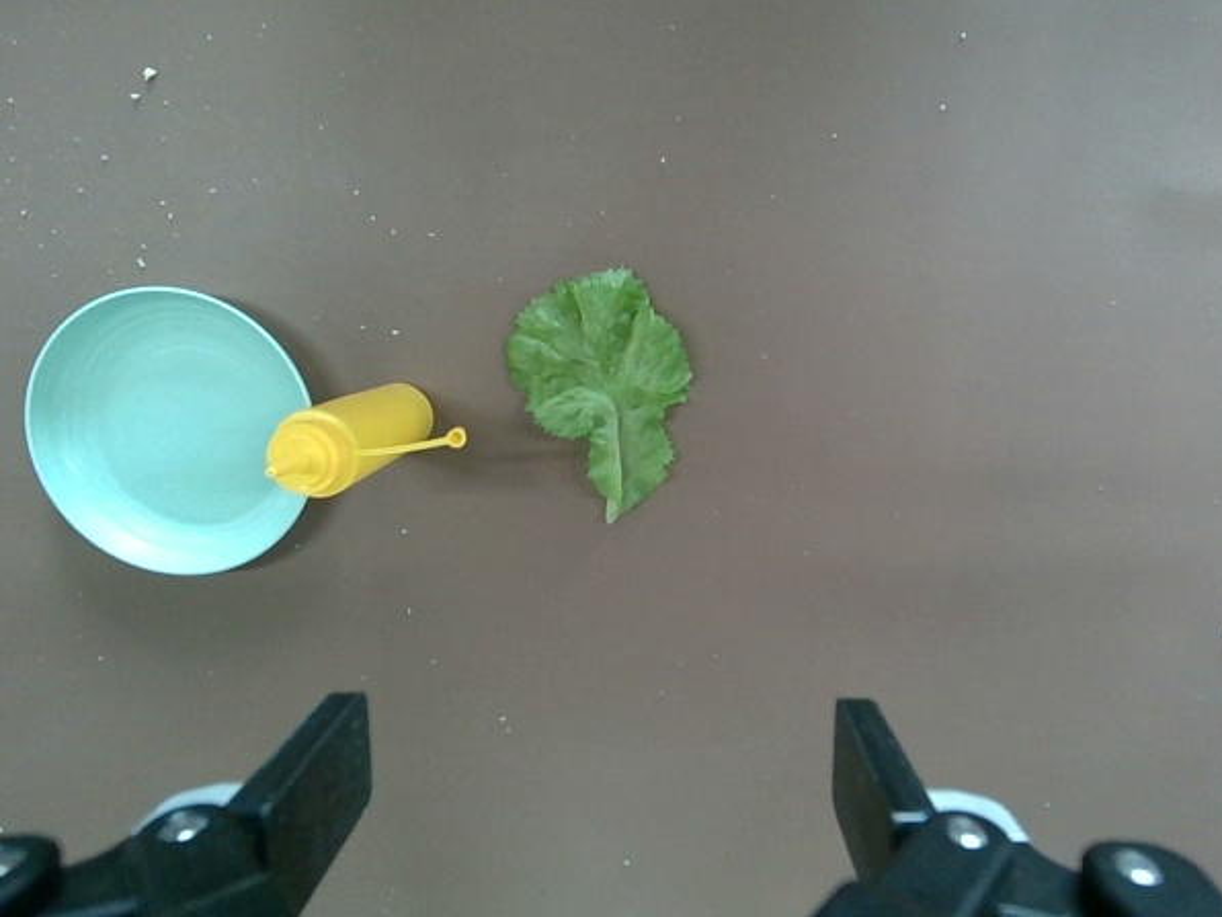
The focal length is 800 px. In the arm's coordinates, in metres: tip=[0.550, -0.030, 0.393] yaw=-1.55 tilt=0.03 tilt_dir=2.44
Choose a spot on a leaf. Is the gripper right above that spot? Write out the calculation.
Leaf: pixel (599, 364)
Going straight down, the gripper lands at: (651, 437)
Gap right in the image ≈ -0.034 m
Gap up in the image ≈ 0.051 m
Image right, in the arm's axes = (cos(yaw), sin(yaw)) = (cos(-1.55), sin(-1.55)) = (0.021, -1.000)
Image up, in the arm's axes = (-sin(yaw), cos(yaw)) = (1.000, 0.021)
Move = gap right · image right + gap up · image up = -0.034 · (0.021, -1.000) + 0.051 · (1.000, 0.021) = (0.050, 0.035) m
Goal = tip + move = (0.550, -0.030) + (0.050, 0.035) = (0.600, 0.005) m
Length of the move = √(0.050² + 0.035²) = 0.061 m
Lined up (within 0.02 m)? 0.061 ≥ 0.02, so no
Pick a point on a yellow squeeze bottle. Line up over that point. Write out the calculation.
Yellow squeeze bottle: pixel (335, 444)
Going straight down, the gripper lands at: (651, 437)
Gap right in the image ≈ -0.160 m
Gap up in the image ≈ 0.019 m
Image right, in the arm's axes = (cos(yaw), sin(yaw)) = (cos(-1.55), sin(-1.55)) = (0.021, -1.000)
Image up, in the arm's axes = (-sin(yaw), cos(yaw)) = (1.000, 0.021)
Move = gap right · image right + gap up · image up = -0.160 · (0.021, -1.000) + 0.019 · (1.000, 0.021) = (0.016, 0.160) m
Goal = tip + move = (0.550, -0.030) + (0.016, 0.160) = (0.566, 0.130) m
Length of the move = √(0.016² + 0.160²) = 0.161 m
Lined up already (within 0.02 m)? 0.161 ≥ 0.02, so no
